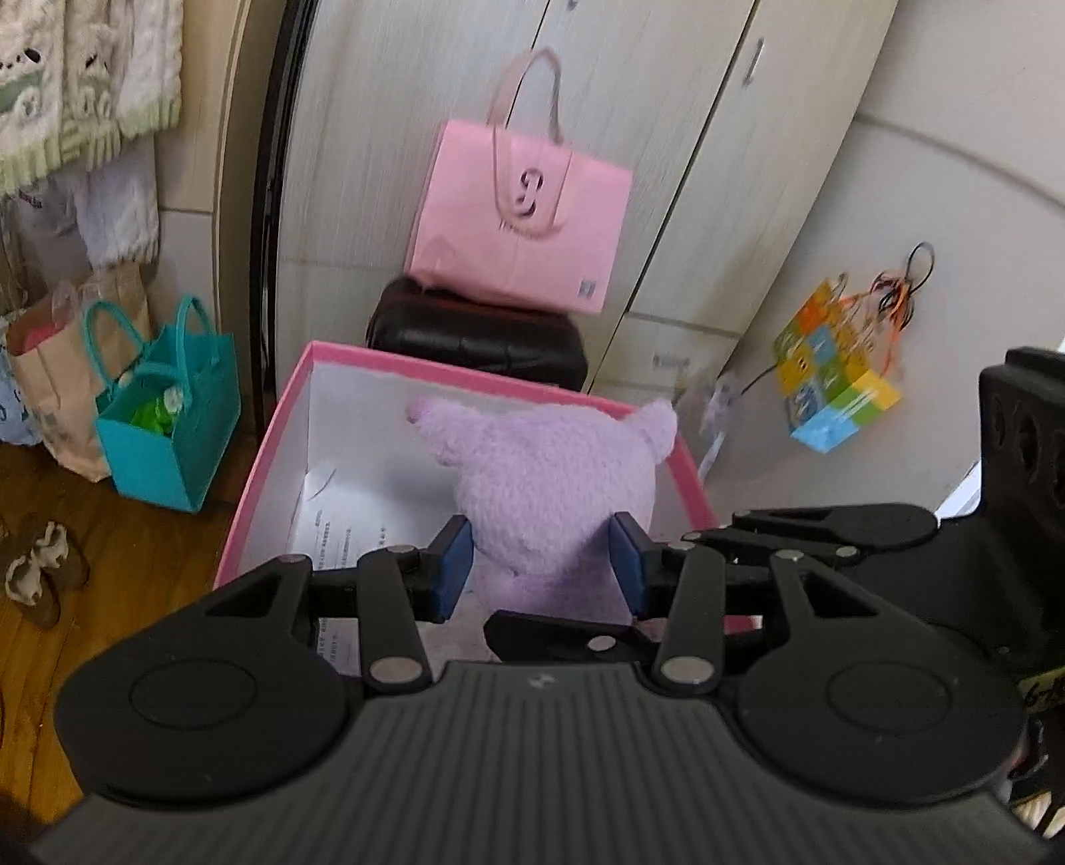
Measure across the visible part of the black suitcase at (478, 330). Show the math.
Real size ≈ 34.3 cm
Edges: (375, 309), (584, 352)
Size in the image = √((584 − 375)² + (352 − 309)²) = 213 px
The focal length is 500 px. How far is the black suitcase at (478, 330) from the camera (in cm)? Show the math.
Depth = focal length × real size ÷ size in the image = 500 × 34.3 ÷ 213 = 80.5 cm
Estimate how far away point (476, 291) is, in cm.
74.5
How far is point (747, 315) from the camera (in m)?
1.100
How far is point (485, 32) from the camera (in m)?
0.597
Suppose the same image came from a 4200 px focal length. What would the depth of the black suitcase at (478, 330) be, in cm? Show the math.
Depth = focal length × real size ÷ size in the image = 4200 × 34.3 ÷ 213 = 676.3 cm
